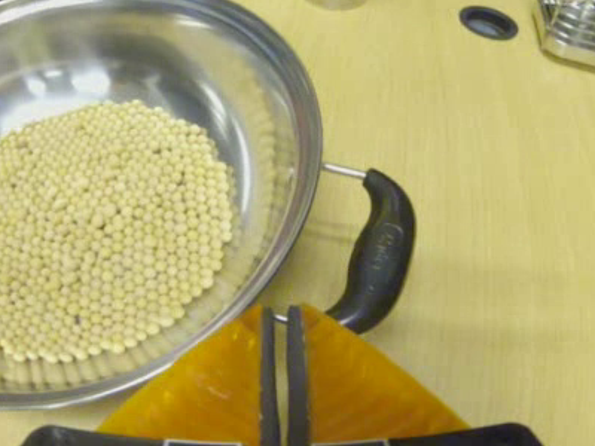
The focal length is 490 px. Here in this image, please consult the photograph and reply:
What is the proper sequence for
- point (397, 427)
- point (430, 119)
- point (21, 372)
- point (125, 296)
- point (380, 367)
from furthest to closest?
point (430, 119) → point (125, 296) → point (21, 372) → point (380, 367) → point (397, 427)

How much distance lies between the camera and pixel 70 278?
219 mm

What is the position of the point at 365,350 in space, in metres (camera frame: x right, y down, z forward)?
(0.018, 0.040, 0.127)

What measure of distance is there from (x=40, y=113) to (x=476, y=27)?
369 mm

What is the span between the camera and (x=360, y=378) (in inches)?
4.50

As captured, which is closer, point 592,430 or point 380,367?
point 380,367

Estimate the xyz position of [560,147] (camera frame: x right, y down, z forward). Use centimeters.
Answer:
(18.5, -5.0, 29.8)

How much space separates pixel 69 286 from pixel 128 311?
3.5 centimetres

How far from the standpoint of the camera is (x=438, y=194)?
0.276 meters

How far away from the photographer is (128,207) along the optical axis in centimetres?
24.2

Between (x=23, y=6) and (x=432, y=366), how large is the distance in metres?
0.331

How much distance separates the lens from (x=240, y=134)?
24.9 centimetres

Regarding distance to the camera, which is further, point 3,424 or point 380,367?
point 3,424

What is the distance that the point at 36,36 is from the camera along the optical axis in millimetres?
250

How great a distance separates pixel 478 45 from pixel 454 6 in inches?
2.87

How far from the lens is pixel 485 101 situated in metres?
0.322

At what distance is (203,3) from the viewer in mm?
239

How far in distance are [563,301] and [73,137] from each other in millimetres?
302

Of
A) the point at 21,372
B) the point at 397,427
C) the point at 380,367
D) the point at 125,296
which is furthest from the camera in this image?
the point at 125,296

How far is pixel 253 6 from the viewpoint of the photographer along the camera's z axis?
387 mm

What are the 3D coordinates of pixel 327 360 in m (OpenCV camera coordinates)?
(0.008, 0.042, 0.123)

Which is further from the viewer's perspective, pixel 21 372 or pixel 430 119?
pixel 430 119

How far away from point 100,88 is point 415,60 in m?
0.237
